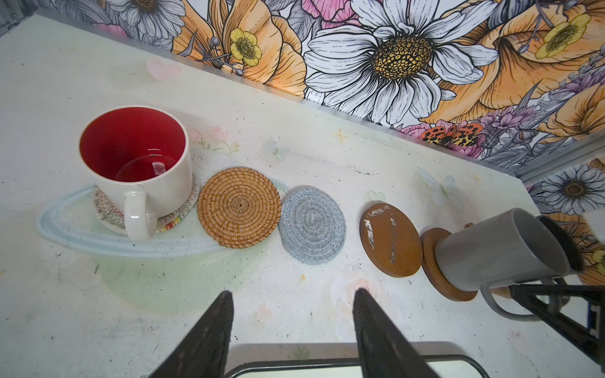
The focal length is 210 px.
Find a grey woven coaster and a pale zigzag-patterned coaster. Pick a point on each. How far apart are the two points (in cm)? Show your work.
Grey woven coaster: at (312, 224), depth ≈ 30.5 cm
Pale zigzag-patterned coaster: at (108, 213), depth ≈ 22.7 cm
Difference in the image plane ≈ 22.6 cm
Depth difference = 30.5 - 22.7 = 7.8 cm
Distance = √(difference in the image plane² + depth difference²) = √(22.6² + 7.8²) = 23.9 cm
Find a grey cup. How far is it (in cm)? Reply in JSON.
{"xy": [500, 249], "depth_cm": 26.4}
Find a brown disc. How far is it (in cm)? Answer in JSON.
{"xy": [391, 240], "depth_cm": 33.1}
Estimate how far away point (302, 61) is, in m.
0.412
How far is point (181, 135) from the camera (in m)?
0.219
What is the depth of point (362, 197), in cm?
37.1
